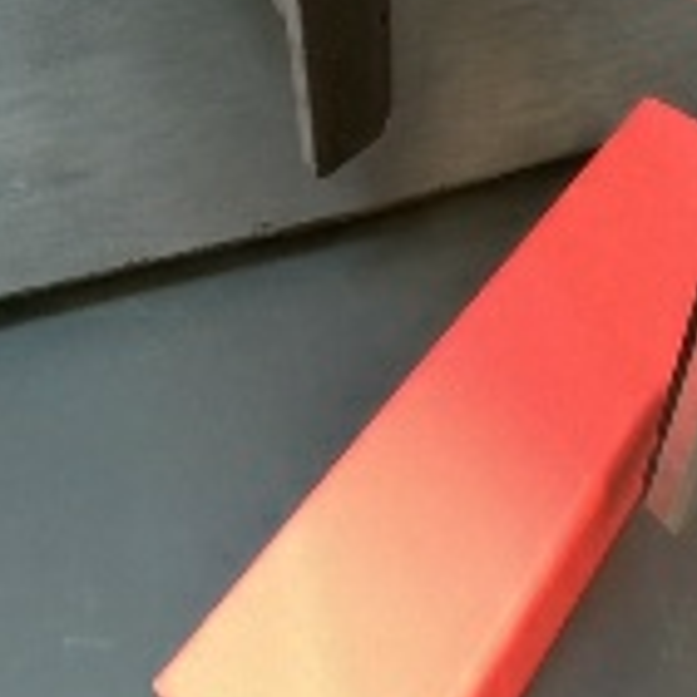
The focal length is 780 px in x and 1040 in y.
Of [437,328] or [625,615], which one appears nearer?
[625,615]

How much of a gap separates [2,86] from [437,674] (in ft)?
0.478

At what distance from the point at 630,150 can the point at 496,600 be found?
0.095 meters

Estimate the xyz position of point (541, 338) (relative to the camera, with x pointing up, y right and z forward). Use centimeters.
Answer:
(0.1, 3.7, 14.7)

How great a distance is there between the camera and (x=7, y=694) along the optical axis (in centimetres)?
14.9

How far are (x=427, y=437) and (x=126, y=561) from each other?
0.067 metres

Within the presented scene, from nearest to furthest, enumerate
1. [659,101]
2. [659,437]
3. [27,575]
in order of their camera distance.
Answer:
[659,437] < [27,575] < [659,101]

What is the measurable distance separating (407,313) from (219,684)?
0.093m

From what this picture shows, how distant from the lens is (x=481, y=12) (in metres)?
0.198

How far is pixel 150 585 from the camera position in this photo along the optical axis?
15.8 cm

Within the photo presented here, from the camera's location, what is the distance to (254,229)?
0.198 m

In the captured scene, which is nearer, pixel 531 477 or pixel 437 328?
pixel 531 477

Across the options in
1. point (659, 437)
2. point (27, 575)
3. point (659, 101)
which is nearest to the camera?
point (659, 437)

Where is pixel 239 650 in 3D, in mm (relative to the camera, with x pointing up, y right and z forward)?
(-35, -17, 119)

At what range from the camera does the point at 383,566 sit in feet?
0.408

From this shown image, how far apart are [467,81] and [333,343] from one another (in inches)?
2.41

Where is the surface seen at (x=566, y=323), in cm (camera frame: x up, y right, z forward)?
(0.4, 4.3, 14.9)

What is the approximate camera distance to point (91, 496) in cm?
17.1

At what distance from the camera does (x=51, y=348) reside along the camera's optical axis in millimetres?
196

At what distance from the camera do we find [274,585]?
125 mm

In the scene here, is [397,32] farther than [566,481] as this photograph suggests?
Yes

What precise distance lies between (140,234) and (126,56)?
1.21 inches

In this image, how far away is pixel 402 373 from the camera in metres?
0.181
